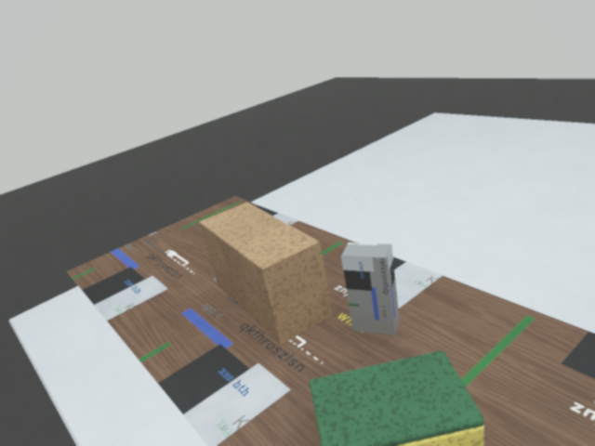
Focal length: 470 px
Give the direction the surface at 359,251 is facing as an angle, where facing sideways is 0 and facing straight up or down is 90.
about 89 deg
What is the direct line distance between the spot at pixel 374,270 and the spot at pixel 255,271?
about 107 millimeters
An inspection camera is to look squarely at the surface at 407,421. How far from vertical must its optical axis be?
about 0 deg
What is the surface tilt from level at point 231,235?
about 0 deg
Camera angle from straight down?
about 64 deg
